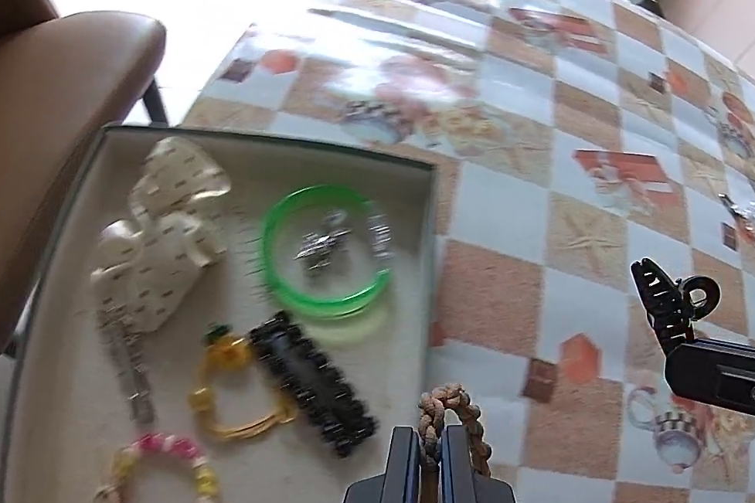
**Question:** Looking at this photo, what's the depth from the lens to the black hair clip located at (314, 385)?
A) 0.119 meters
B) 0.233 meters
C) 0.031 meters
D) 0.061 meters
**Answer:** B

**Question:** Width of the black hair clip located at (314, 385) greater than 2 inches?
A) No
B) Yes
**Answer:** A

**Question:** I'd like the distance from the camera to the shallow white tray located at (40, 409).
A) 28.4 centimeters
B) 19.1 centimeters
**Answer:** B

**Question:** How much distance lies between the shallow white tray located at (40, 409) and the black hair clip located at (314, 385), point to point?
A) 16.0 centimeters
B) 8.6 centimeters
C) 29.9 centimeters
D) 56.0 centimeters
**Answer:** A

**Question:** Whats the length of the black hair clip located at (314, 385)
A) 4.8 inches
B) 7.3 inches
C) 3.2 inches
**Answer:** C

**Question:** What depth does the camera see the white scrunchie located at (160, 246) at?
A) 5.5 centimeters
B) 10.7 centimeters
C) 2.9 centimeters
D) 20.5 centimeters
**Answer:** D

